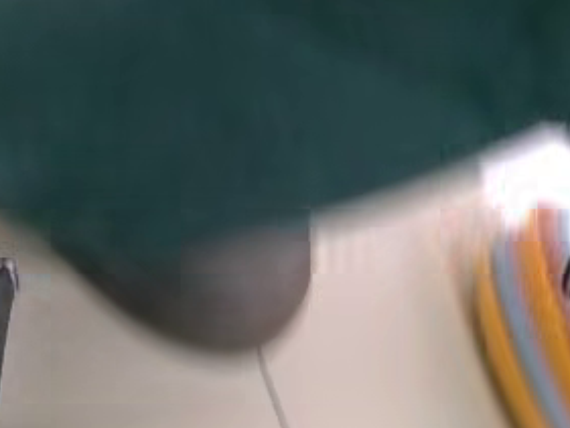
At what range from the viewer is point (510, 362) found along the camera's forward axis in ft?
1.456

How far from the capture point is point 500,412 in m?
0.482

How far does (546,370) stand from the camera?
433 millimetres

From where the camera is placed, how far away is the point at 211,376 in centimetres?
27.4

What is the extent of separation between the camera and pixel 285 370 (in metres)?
0.314

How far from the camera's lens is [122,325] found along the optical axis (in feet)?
0.799
